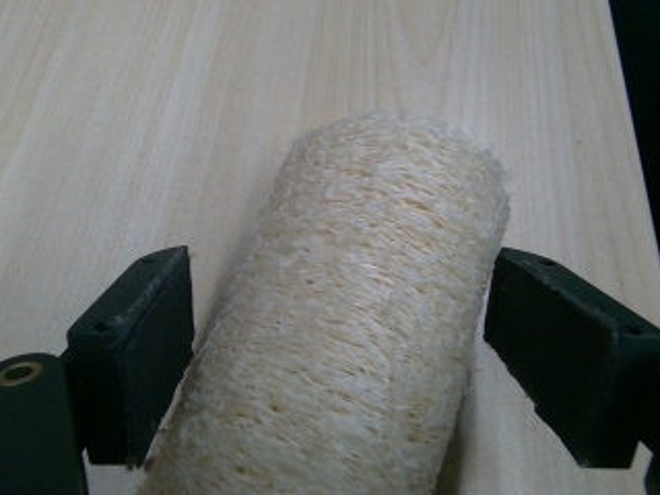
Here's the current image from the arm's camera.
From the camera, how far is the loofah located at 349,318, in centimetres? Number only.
6.8
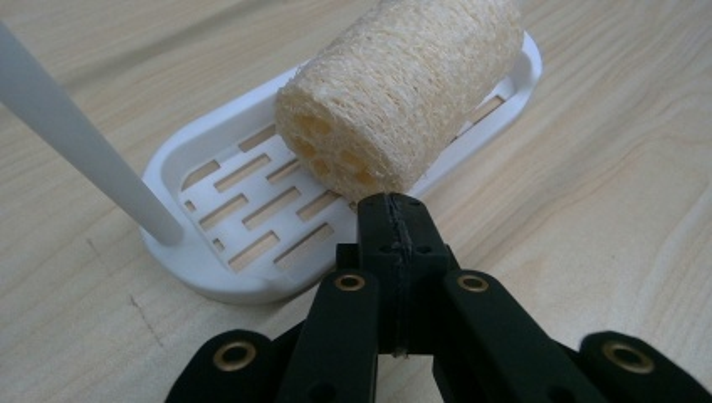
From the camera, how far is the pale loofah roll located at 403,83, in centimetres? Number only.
10.2
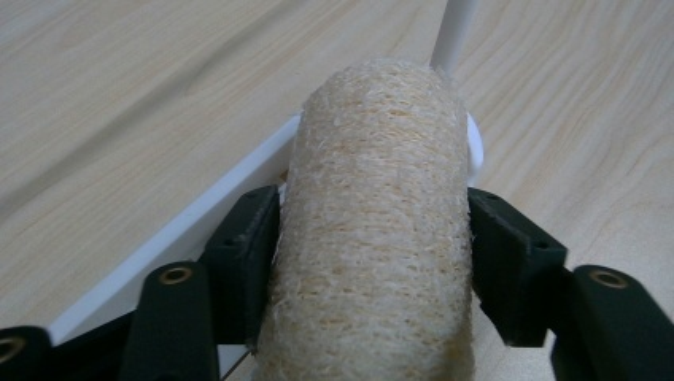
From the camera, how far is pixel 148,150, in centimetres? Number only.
13.8
